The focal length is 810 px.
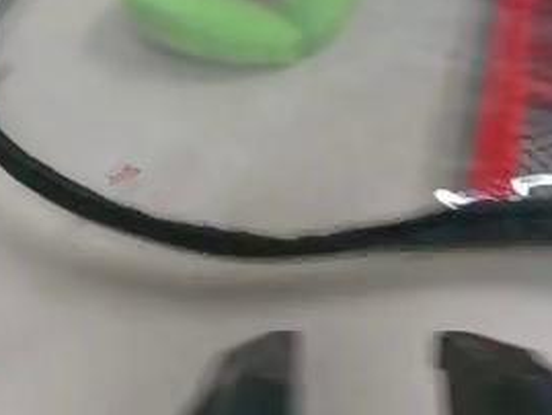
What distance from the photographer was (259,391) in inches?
3.13

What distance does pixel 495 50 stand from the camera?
0.728ft

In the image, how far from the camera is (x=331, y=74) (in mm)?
224

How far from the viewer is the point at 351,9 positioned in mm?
241

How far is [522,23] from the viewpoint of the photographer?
8.98 inches

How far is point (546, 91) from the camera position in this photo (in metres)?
0.211

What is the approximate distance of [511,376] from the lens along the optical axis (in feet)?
0.270
